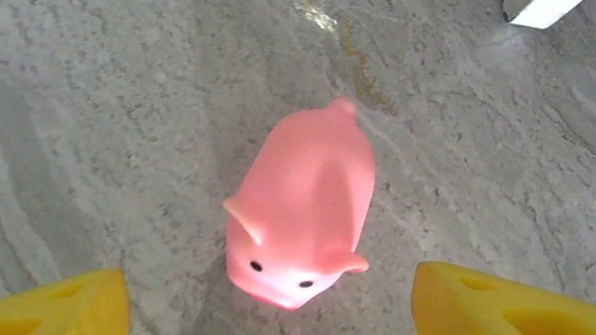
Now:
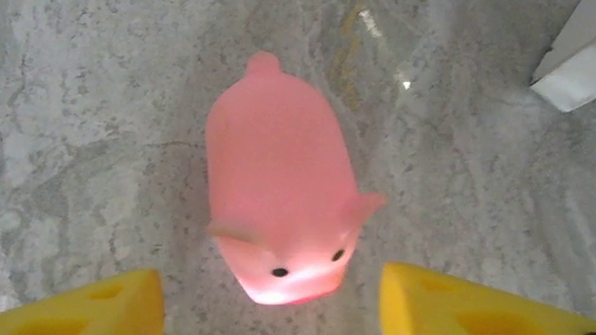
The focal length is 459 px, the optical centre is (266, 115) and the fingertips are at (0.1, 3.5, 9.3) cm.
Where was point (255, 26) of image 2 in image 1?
[278, 87]
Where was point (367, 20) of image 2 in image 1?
[359, 32]
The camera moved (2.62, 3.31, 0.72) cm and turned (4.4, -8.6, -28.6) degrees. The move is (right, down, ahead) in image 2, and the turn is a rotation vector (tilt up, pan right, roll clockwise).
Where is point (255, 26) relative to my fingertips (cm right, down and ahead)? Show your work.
Match in image 1: (278, 87)
Lens distortion: small
Without the rotation = (278, 87) rotated by (-4.4, 8.6, 28.6) degrees = (348, 147)
Disparity in y = 147 − 26 = 121 px
Pixels from centre = 147 − 115 = 32 px
Depth = (focal length × move down − pixels from centre × move ahead) / disparity = (459 × 3.31 − 32 × 0.72) / 121 = (1519.29 − 23.04) / 121 = 1496.25 / 121 = 12.4 cm
Right of the camera = (x − centre x) × depth / focal length = (255 − 266) × 12.4 / 459 = -0.3 cm
Down from the camera = (y − centre y) × depth / focal length = (26 − 115) × 12.4 / 459 = -2.4 cm
Offset = (right, down, depth) − fingertips = (-0.3, -2.4, 12.4) − (0.1, 3.5, 9.3) = (-0.4, -5.9, 3.1) cm
Between the fingers? no
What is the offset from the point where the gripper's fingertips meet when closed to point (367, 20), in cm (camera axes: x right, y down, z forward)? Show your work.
Match in image 1: (359, 32)
Lens distortion: small
Without the rotation = (359, 32) rotated by (-4.4, 8.6, 28.6) degrees = (451, 137)
Disparity in y = 137 − 20 = 117 px
Pixels from centre = 137 − 115 = 22 px
Depth = (focal length × move down − pixels from centre × move ahead) / disparity = (459 × 3.31 − 22 × 0.72) / 117 = (1519.29 − 15.84) / 117 = 1503.45 / 117 = 12.8 cm
Right of the camera = (x − centre x) × depth / focal length = (367 − 266) × 12.8 / 459 = 2.8 cm
Down from the camera = (y − centre y) × depth / focal length = (20 − 115) × 12.8 / 459 = -2.6 cm
Offset = (right, down, depth) − fingertips = (2.8, -2.6, 12.8) − (0.1, 3.5, 9.3) = (2.7, -6.1, 3.5) cm
Between the fingers? no
